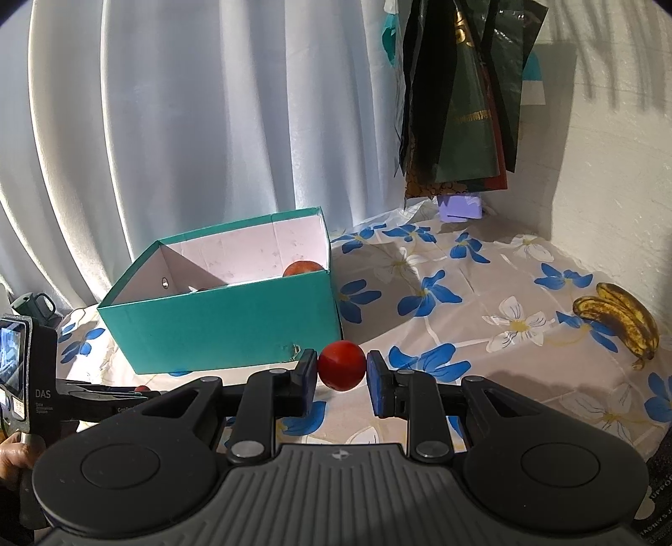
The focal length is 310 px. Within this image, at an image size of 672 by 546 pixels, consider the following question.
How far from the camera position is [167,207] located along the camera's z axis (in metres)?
0.502

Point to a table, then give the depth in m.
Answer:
(482, 269), 0.454 m

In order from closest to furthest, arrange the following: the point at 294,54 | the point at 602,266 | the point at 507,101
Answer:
the point at 507,101, the point at 602,266, the point at 294,54

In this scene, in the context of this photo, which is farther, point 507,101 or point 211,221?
point 211,221

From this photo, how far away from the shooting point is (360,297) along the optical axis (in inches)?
17.25

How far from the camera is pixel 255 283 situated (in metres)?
0.289

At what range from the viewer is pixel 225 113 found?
0.473 metres

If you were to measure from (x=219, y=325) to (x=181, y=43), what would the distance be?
482 millimetres

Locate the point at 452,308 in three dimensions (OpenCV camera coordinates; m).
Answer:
(0.144, 0.032, 0.387)

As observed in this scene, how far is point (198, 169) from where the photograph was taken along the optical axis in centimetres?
50.1

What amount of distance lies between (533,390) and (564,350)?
78 mm

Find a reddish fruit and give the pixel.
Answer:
(303, 267)

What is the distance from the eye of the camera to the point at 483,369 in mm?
295

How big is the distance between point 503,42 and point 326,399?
0.480m

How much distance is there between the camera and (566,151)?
1.289 feet

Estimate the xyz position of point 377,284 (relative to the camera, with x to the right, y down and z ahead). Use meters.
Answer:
(0.055, 0.002, 0.464)

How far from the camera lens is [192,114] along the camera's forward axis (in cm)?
44.7

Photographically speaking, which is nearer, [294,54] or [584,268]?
[584,268]

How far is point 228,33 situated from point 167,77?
0.131m
